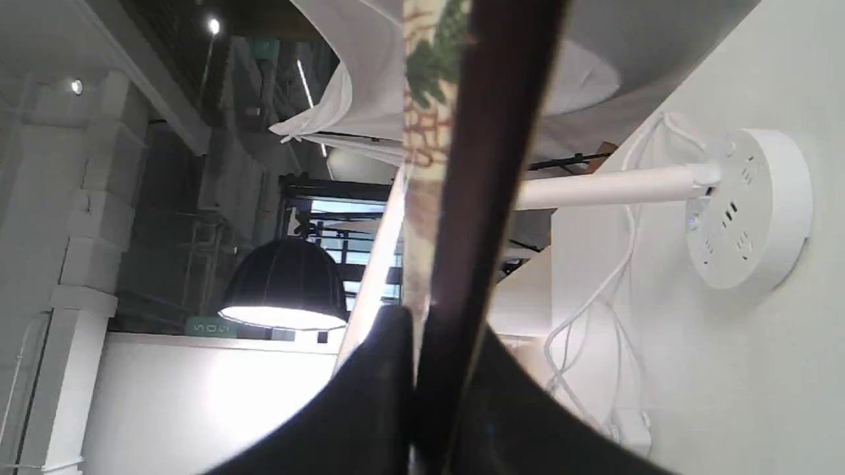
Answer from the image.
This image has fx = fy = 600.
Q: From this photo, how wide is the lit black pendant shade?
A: The lit black pendant shade measures 2.2 feet across.
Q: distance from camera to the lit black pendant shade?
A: Looking through the camera, the lit black pendant shade is about 11.7 feet away.
